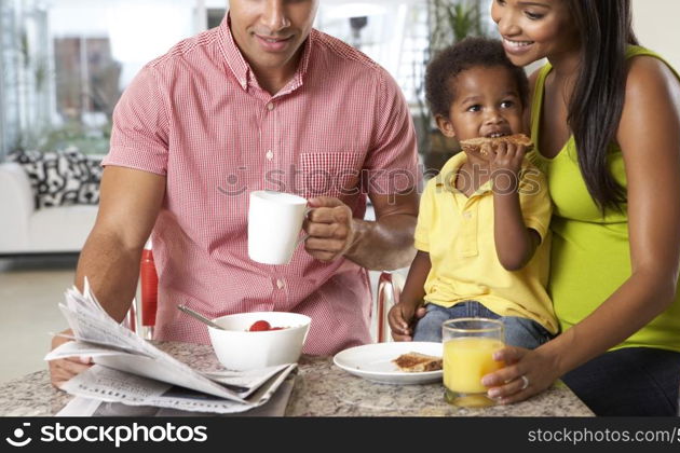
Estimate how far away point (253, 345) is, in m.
1.357
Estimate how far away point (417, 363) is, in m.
1.361
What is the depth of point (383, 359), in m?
1.396
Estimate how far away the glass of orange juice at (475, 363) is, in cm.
122.3
